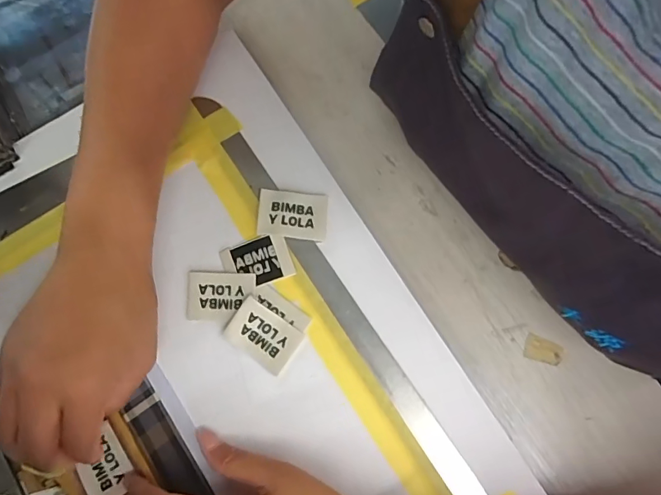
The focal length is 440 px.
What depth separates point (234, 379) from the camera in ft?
0.980

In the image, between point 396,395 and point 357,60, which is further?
point 357,60

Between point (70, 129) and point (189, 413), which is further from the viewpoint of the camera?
point (70, 129)

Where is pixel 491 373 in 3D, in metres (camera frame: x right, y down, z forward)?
(0.113, 0.091, 0.323)

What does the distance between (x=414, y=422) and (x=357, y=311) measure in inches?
3.28

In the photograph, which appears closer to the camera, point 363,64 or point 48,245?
point 48,245

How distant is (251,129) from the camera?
0.339 metres

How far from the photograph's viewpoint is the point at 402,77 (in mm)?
281

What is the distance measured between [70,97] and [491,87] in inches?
12.31

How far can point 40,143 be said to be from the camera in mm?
335

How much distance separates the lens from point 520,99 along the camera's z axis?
9.28 inches

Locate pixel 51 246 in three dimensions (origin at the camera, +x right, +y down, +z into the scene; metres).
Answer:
(-0.210, 0.000, 0.314)

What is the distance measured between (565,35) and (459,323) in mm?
196

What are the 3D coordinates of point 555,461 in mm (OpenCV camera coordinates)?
(153, 149, 312)

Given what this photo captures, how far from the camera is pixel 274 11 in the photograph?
0.383m

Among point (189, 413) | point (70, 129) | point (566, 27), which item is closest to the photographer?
point (566, 27)

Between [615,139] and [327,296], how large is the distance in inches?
7.32

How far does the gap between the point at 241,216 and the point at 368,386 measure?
0.151 meters

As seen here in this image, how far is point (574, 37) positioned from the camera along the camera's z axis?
21.0 centimetres

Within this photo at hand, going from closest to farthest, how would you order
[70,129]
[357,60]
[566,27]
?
1. [566,27]
2. [70,129]
3. [357,60]

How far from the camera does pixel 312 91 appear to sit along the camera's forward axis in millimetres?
369

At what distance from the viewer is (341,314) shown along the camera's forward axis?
0.313 m

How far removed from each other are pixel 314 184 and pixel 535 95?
0.502 feet
